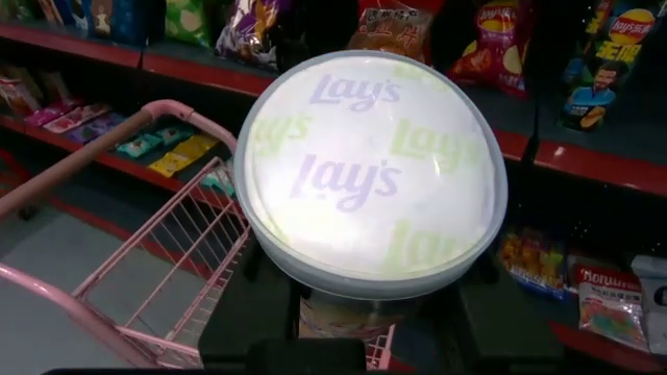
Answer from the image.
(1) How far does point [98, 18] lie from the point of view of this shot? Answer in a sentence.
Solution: From the viewpoint of this photo, point [98, 18] is 83.6 cm away.
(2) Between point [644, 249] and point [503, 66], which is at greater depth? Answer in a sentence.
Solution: Out of point [644, 249] and point [503, 66], the one further from the camera is point [644, 249].
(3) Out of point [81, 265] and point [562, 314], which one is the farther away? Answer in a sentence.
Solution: Of point [81, 265] and point [562, 314], the one with the larger depth is point [81, 265].
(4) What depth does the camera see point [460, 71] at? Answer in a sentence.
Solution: The scene depth at point [460, 71] is 68.1 cm.
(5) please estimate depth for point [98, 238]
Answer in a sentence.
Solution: The camera is separated from point [98, 238] by 151.1 cm.
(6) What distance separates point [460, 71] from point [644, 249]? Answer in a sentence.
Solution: Point [460, 71] and point [644, 249] are 66.4 cm apart.
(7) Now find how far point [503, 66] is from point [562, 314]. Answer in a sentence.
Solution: The distance from point [562, 314] to point [503, 66] is 55.5 cm.
